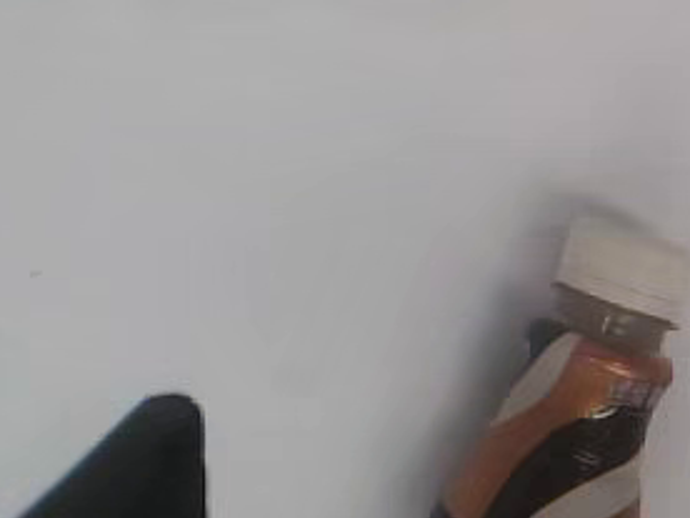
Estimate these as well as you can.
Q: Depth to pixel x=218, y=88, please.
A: Maybe 32.4 cm.
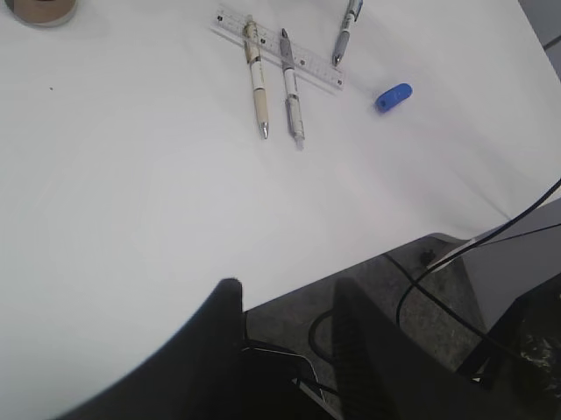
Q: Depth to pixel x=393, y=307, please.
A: Maybe 131.0 cm.
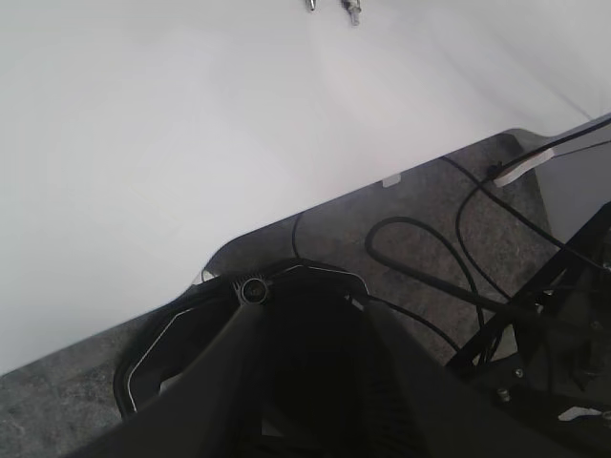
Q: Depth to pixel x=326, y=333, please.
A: Maybe 78.8 cm.
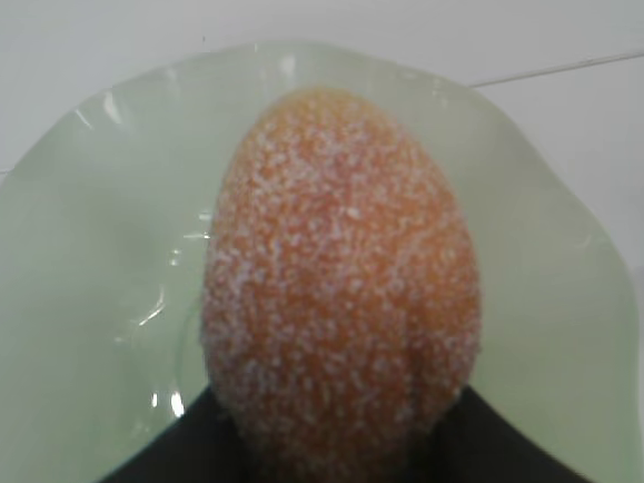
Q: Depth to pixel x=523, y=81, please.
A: Maybe 25.5 cm.
